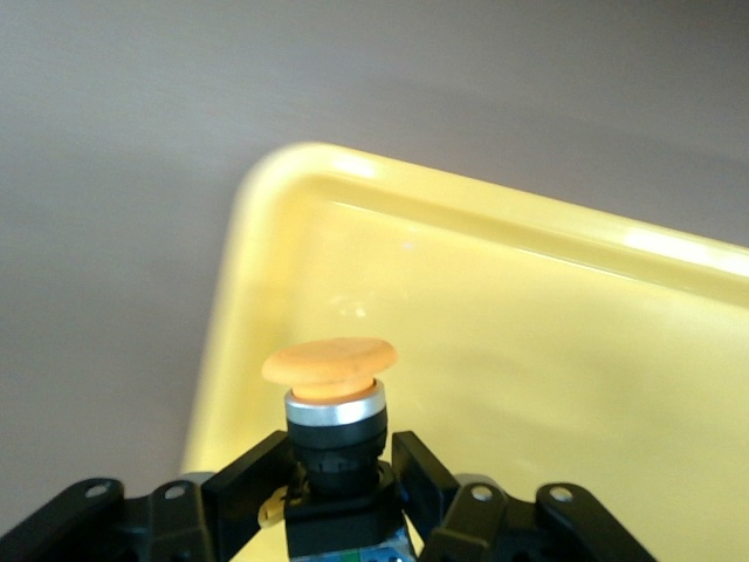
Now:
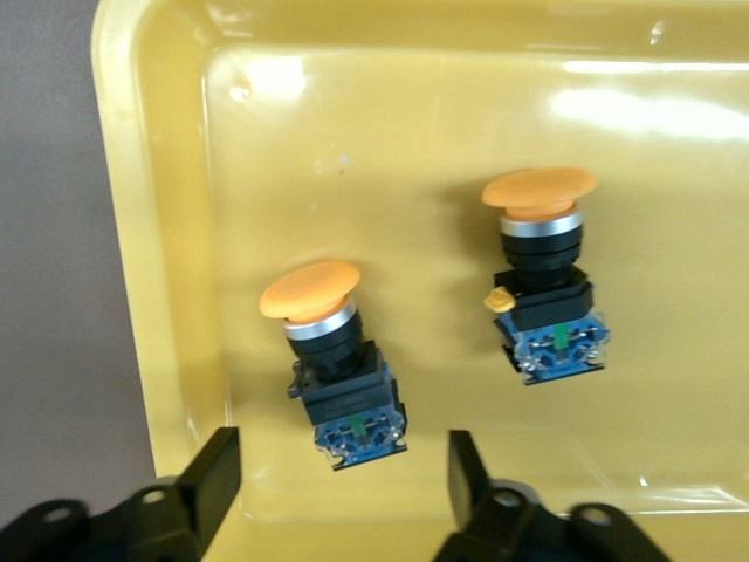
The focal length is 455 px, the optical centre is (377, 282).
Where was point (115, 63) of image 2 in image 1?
[251, 201]
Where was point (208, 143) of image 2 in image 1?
[295, 257]
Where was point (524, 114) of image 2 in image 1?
[534, 293]
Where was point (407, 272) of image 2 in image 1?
[417, 389]
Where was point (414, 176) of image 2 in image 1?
[439, 318]
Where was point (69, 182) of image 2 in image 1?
[189, 259]
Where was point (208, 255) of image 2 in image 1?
[270, 337]
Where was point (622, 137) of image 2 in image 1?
[608, 328]
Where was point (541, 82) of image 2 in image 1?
[550, 273]
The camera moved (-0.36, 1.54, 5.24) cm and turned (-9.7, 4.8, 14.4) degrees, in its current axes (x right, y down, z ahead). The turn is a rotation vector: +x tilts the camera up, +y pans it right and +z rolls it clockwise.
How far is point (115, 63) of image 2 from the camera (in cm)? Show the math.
Same point in image 1: (251, 201)
Lens distortion: small
Without the rotation = (251, 201) rotated by (9.7, -4.8, -14.4) degrees = (176, 157)
Parallax in y = 157 - 63 = 94 px
Pixels from centre = 157 - 282 = -125 px
Depth = (focal length * move down - pixels from centre * move ahead) / parallax = (455 * 1.54 - (-125) * 5.24) / 94 = (700.7 - (-655)) / 94 = 1355.7 / 94 = 14.4 cm
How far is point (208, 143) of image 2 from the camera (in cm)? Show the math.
Same point in image 1: (295, 257)
Lens distortion: small
Without the rotation = (295, 257) rotated by (9.7, -4.8, -14.4) degrees = (239, 205)
Parallax in y = 205 - 143 = 62 px
Pixels from centre = 205 - 282 = -77 px
Depth = (focal length * move down - pixels from centre * move ahead) / parallax = (455 * 1.54 - (-77) * 5.24) / 62 = (700.7 - (-403.48)) / 62 = 1104.18 / 62 = 17.8 cm
